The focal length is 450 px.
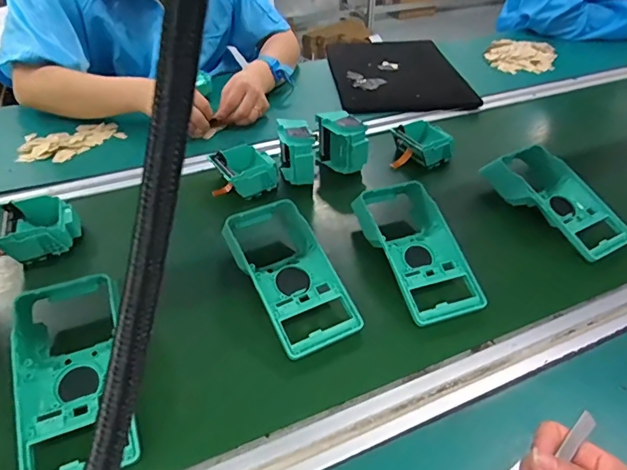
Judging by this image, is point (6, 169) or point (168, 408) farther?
point (6, 169)

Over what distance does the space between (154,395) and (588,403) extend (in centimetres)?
37.7

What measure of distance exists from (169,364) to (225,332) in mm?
57

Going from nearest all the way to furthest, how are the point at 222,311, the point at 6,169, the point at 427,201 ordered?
the point at 222,311 → the point at 427,201 → the point at 6,169

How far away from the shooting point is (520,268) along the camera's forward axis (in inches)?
23.85

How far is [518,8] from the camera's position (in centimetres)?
127.0

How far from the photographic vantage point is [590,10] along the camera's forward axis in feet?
3.666

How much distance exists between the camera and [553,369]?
1.314 feet

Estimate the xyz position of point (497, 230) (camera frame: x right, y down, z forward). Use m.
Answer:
(0.250, -0.007, 0.606)

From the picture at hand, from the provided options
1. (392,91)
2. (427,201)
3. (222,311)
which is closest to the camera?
(222,311)

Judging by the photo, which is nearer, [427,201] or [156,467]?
[156,467]

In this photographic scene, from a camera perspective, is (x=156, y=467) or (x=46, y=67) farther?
(x=46, y=67)

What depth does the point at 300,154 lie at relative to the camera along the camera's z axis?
0.592 metres

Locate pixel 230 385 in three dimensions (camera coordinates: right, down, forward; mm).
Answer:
(-73, 133, 404)

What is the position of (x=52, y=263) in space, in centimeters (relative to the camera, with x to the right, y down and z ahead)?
(-30.1, 3.3, 53.6)

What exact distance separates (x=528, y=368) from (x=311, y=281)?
22.3cm

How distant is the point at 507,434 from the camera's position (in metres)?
0.367

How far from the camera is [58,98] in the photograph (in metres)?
0.733

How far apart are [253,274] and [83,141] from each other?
0.432 metres

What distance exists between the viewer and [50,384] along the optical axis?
38.9 centimetres

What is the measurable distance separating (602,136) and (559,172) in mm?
421

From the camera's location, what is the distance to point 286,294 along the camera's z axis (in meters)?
0.464

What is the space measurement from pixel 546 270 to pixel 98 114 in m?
0.719
